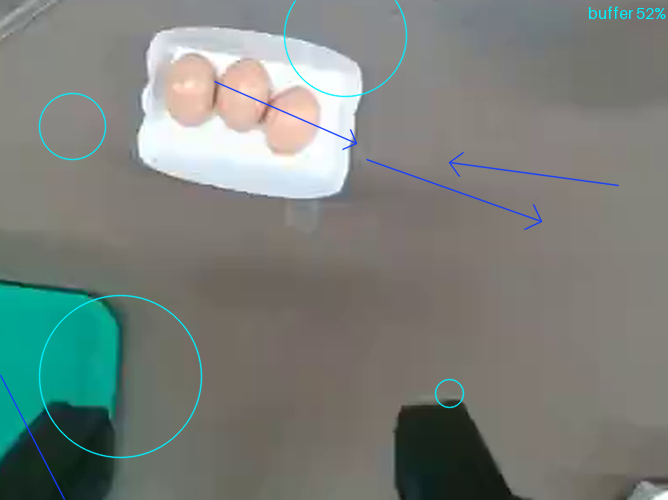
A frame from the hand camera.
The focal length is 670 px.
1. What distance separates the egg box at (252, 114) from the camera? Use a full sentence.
From where the picture was taken, the egg box at (252, 114) is about 0.527 m away.
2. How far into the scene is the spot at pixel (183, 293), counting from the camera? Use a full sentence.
The depth of the spot at pixel (183, 293) is 0.602 m.
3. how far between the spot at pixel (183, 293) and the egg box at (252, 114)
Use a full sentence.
Taking depth into account, the spot at pixel (183, 293) and the egg box at (252, 114) are 0.180 m apart.
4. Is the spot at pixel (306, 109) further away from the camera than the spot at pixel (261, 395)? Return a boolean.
False
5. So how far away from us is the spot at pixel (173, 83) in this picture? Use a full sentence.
The distance between the lens and the spot at pixel (173, 83) is 0.516 m.
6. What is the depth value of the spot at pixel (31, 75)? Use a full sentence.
As far as I can tell, the spot at pixel (31, 75) is 0.537 m from the camera.
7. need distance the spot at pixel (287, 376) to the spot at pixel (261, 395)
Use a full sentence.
The 3D distance between the spot at pixel (287, 376) and the spot at pixel (261, 395) comes to 0.031 m.
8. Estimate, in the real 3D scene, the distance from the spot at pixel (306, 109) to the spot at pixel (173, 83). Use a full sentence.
The real-world distance between the spot at pixel (306, 109) and the spot at pixel (173, 83) is approximately 0.107 m.
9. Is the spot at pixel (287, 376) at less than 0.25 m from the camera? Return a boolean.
False
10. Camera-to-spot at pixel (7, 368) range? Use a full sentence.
The distance between the lens and the spot at pixel (7, 368) is 0.607 m.
